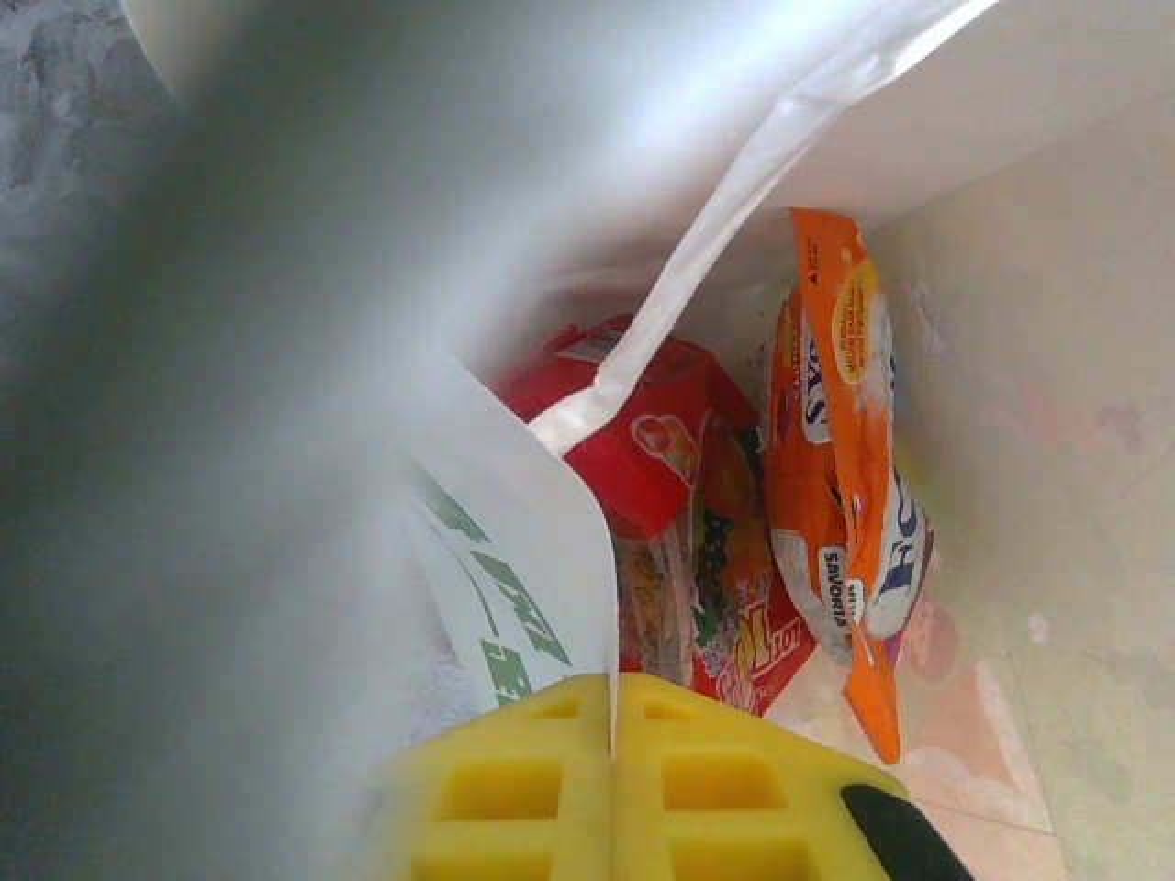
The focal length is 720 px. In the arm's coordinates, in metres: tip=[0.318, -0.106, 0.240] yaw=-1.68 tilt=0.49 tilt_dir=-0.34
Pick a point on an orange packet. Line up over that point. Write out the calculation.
Orange packet: at (891, 536)
Spot straight below the gripper: (546, 537)
Offset right in the picture: about 0.079 m
Offset up in the picture: about 0.014 m
Picture right, in the arm's axes = (cos(yaw), sin(yaw)) = (cos(-1.68), sin(-1.68)) = (-0.109, -0.994)
Picture up, in the arm's axes = (-sin(yaw), cos(yaw)) = (0.994, -0.109)
Move = offset right * picture right + offset up * picture up = 0.079 * (-0.109, -0.994) + 0.014 * (0.994, -0.109) = (0.005, -0.080) m
New position = tip + move = (0.318, -0.106) + (0.005, -0.080) = (0.323, -0.186) m
Length of the move = sqrt(0.005^2 + (-0.080)^2) = 0.080 m
Already lined up (within 0.02 m)? 0.080 >= 0.02, so no
